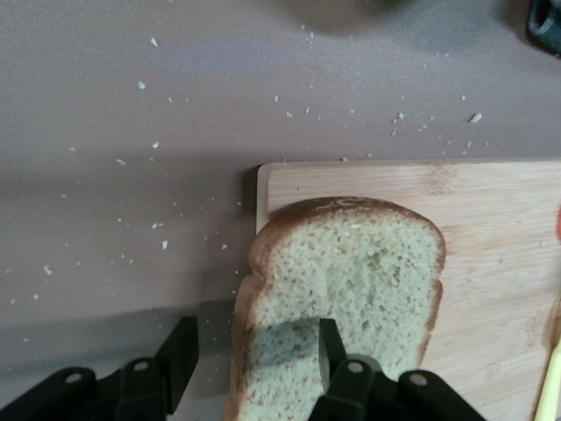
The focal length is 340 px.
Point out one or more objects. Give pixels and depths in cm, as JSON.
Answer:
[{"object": "wooden cutting board", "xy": [491, 219], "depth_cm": 20.3}]

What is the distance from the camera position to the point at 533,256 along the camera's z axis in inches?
8.93

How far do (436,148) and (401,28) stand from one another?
2.67 inches

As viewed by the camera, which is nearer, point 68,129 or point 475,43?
point 68,129

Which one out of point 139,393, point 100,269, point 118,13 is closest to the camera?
point 139,393

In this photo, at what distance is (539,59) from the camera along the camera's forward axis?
0.200 metres

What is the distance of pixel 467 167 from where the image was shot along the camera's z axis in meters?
0.185

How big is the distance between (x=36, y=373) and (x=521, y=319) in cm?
29.8

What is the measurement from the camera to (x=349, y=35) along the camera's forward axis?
157 mm

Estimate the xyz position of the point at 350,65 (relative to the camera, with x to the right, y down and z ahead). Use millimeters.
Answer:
(32, -70, 162)

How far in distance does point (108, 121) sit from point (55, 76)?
0.022m

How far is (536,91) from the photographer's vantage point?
0.207m

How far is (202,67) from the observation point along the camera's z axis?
14.0 centimetres

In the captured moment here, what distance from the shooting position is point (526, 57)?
7.73 inches

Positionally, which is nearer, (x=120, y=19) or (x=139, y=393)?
(x=139, y=393)

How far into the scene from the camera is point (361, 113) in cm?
17.1

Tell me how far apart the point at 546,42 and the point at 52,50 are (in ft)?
0.809

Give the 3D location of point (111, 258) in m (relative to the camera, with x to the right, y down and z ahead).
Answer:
(-0.075, 0.020, 0.149)
